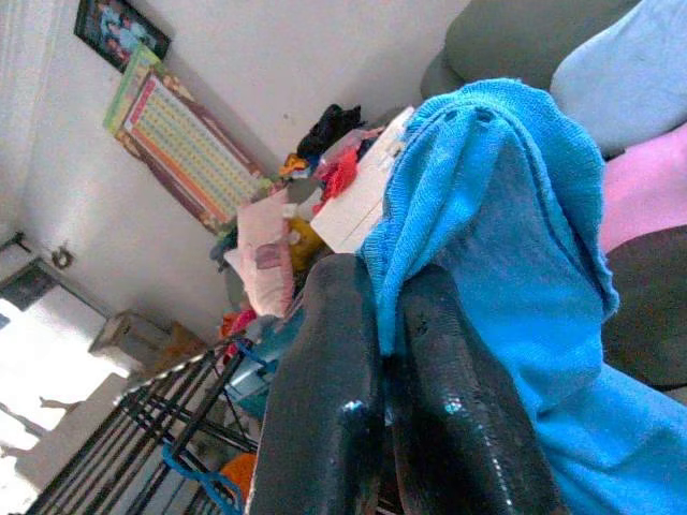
Which of the point at (354,337) and the point at (542,166) is at the front, depth-wise?
[A] the point at (354,337)
[B] the point at (542,166)
A
Need to know if the point at (449,122) is further from the camera than the point at (320,225).
[A] Yes
[B] No
B
Depth check: is the point at (469,282) in front of the point at (257,288) from the camera's point of view?
[A] Yes
[B] No
A
Give me the direct distance from the point at (469,282) to the point at (320,225).
[A] 102 centimetres
[B] 209 centimetres
[C] 873 centimetres
[D] 427 centimetres
A
What's the depth to the point at (453,207)?
[A] 5 centimetres
[B] 8 centimetres
B
